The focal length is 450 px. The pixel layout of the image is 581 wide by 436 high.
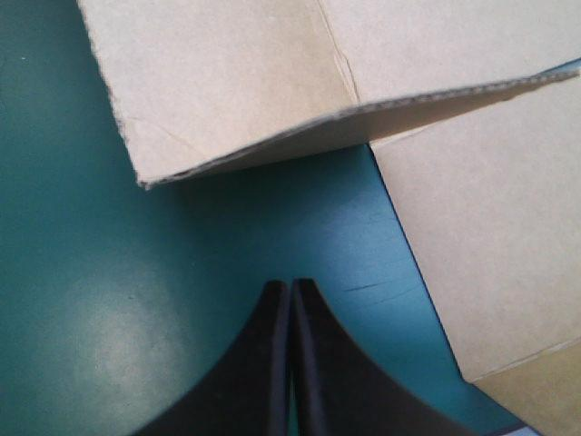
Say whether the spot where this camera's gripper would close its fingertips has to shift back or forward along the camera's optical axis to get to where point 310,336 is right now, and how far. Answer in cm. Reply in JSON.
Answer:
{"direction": "back", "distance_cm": 3.3}

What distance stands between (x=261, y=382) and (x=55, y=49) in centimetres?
18.5

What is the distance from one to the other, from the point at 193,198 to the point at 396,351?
0.10 metres

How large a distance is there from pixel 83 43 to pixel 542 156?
20.1cm

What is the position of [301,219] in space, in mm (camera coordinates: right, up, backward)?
(6, -10, -187)

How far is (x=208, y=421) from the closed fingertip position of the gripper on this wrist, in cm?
6.0

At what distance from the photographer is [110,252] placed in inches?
7.41

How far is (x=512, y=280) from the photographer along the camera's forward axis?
0.594 feet

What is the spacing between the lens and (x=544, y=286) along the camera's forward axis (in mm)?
180

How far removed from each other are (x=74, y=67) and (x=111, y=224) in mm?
71

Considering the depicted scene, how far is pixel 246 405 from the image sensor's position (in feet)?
0.21

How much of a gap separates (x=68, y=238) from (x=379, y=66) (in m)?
0.15

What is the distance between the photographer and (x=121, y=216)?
0.623 ft

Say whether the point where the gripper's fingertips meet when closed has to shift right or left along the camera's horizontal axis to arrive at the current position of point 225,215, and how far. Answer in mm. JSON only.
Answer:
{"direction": "left", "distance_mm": 27}

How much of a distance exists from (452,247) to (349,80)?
0.08 m

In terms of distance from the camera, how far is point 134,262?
0.19m

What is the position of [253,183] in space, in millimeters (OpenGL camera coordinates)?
(-14, 5, -189)

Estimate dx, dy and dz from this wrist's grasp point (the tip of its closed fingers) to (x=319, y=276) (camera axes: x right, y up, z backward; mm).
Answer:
(12, -2, -64)

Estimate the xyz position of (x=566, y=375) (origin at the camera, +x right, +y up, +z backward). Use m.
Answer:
(0.108, -0.070, -0.176)

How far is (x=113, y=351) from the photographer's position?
0.603 feet

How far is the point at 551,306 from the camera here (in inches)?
7.06

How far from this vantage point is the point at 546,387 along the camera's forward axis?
176 mm
